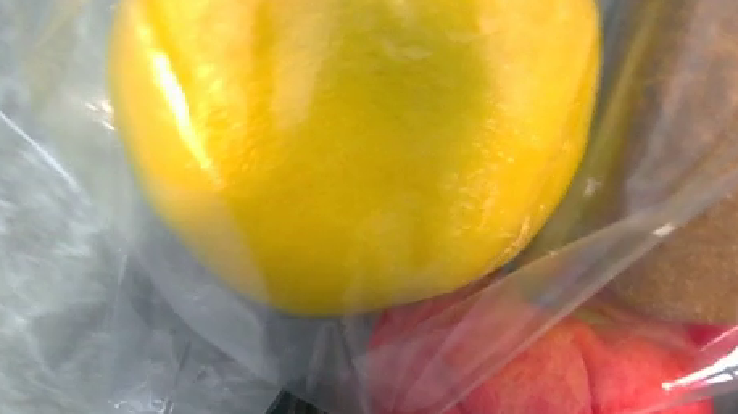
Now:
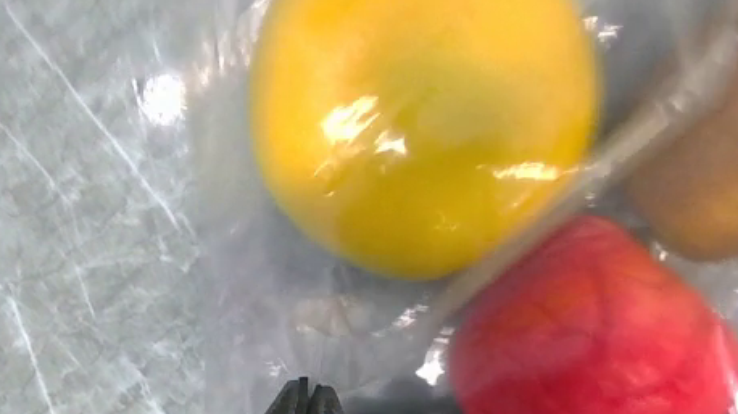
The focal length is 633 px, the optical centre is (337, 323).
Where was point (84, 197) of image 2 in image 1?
[12, 227]
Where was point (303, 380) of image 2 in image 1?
moved
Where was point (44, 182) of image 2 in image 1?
out of view
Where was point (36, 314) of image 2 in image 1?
out of view
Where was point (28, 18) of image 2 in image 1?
out of view
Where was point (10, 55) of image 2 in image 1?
out of view
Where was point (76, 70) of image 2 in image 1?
out of view
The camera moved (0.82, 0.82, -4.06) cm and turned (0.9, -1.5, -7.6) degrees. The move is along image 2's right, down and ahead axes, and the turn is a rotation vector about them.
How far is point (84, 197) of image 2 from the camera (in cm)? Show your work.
Same point in image 1: (12, 227)
Lens distortion: small
With the camera's turn undone = (12, 227) rotated by (-0.9, 1.5, 7.6) degrees = (48, 198)
Disparity in x = 48 - 84 = -36 px
Pixels from centre = 48 - 337 = -289 px
Depth = (focal length * move right - pixels from centre * move ahead) / disparity = (633 * 0.82 - (-289) * (-4.06)) / (-36) = (519.06 - 1173.34) / (-36) = -654.28 / (-36) = 18.2 cm
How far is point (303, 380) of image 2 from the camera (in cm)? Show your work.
Same point in image 1: it moved, so can't triangulate
Estimated depth: about 14.9 cm
